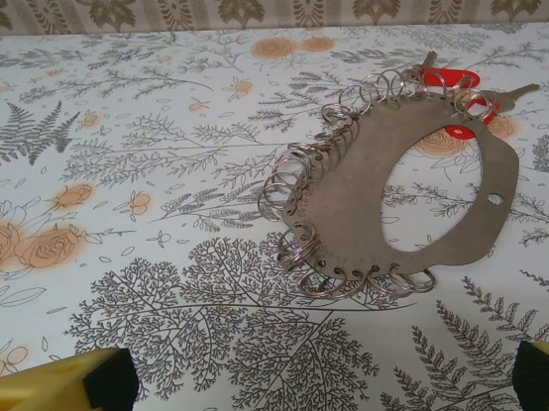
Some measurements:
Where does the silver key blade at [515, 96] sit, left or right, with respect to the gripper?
right

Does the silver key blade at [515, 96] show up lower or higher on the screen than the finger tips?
higher

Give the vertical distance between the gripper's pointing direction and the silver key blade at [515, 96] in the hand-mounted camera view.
up 3.2 cm

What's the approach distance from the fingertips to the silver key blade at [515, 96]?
22.6 cm

